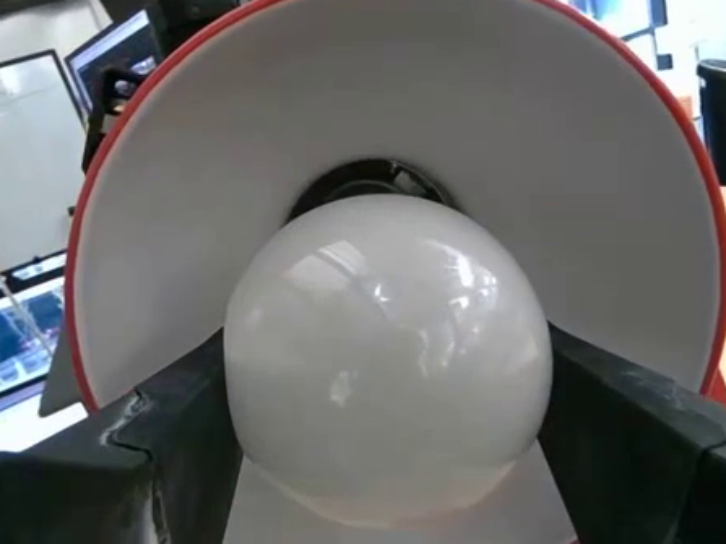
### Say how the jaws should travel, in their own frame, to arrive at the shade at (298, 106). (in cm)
1.9 centimeters left, then 4.6 centimeters up, then 1.2 centimeters forward.

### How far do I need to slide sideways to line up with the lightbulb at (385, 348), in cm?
0.4 centimeters left.

